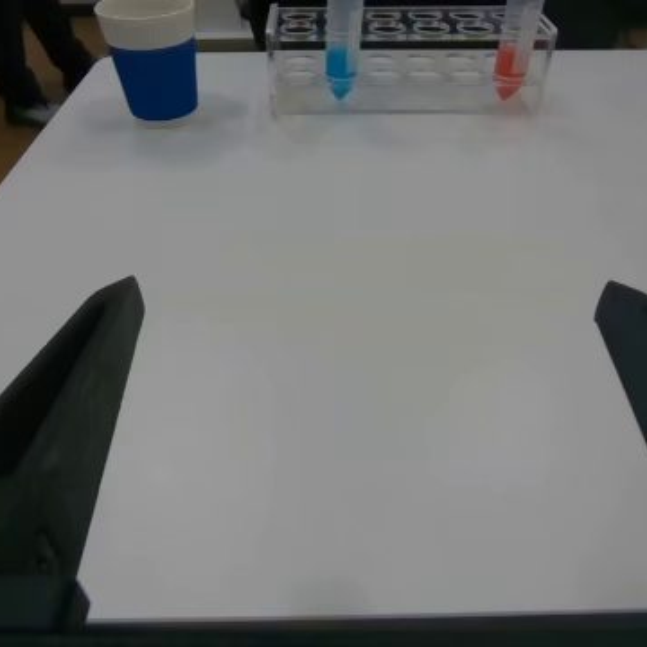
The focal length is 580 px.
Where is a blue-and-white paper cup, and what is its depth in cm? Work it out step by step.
Pixel: (148, 26)
Opposite edges: (114, 61), (195, 58)
Apparent size = √((195 - 114)² + (61 - 58)²) = 81 px
Physical size ≈ 6.3 cm
Depth = focal length · physical size / apparent size = 580 · 6.3 / 81 = 45.1 cm
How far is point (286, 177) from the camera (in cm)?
43.9
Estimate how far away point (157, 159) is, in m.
0.461
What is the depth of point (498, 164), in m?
0.452
